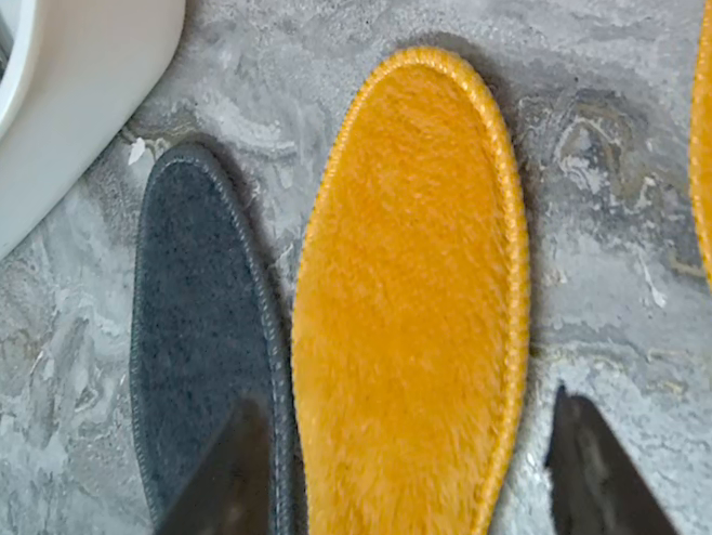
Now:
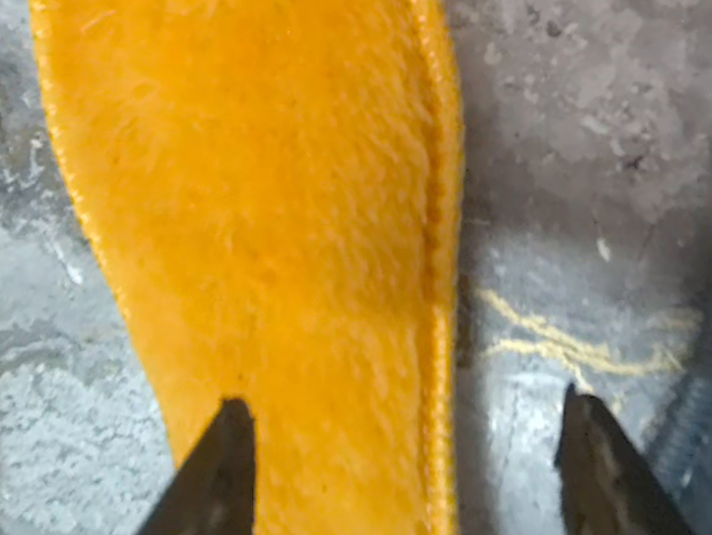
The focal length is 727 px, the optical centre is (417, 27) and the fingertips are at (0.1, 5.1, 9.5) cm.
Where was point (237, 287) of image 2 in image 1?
out of view
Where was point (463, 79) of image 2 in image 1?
out of view
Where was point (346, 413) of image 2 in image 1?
out of view
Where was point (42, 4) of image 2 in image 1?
[708, 76]
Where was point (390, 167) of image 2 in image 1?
out of view
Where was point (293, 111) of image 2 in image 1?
out of view
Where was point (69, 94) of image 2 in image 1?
out of view
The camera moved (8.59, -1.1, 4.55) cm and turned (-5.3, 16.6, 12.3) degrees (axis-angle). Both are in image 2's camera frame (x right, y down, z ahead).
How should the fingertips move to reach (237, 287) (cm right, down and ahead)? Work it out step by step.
In image 1: out of view, so can't triangulate
Depth by eye ≈ 12.7 cm
Right of the camera ≈ -3.1 cm
Down from the camera ≈ 4.2 cm
Offset = (right, down, depth) − fingertips = (-3.1, 4.2, 12.7) − (0.1, 5.1, 9.5) = (-3.2, -0.9, 3.2) cm
If I closed now, would that point be between the fingertips? no
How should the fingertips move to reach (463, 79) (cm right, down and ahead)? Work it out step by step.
In image 1: out of view, so can't triangulate
Depth by eye ≈ 11.9 cm
Right of the camera = (x − centre x) × depth / focal length = (463 − 417) × 11.9 / 727 = 0.8 cm
Down from the camera = (y − centre y) × depth / focal length = (79 − 27) × 11.9 / 727 = 0.9 cm
Offset = (right, down, depth) − fingertips = (0.8, 0.9, 11.9) − (0.1, 5.1, 9.5) = (0.7, -4.2, 2.4) cm
If I closed now, would that point be between the fingertips? no
